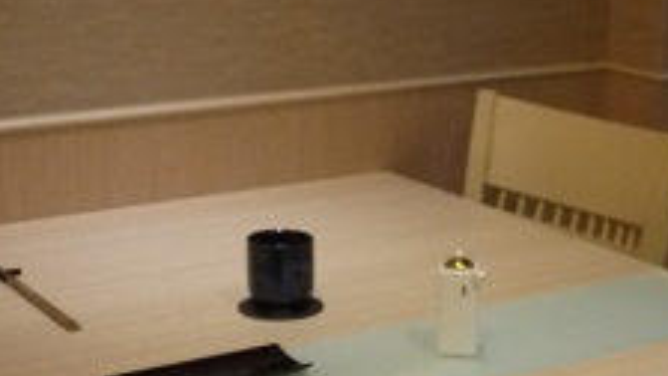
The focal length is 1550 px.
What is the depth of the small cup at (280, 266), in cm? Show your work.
Edges: (279, 228), (279, 313)
True size ~ 9.2 cm
Size in the image = 313 - 228 = 85 px
Distance = focal length * true size / size in the image = 1550 * 9.2 / 85 = 167.8 cm
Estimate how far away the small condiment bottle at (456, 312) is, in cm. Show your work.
Edges: (461, 252), (457, 359)
True size ~ 10.7 cm
Size in the image = sqrt((461 - 457)**2 + (359 - 252)**2) = 107 px
Distance = focal length * true size / size in the image = 1550 * 10.7 / 107 = 155.0 cm
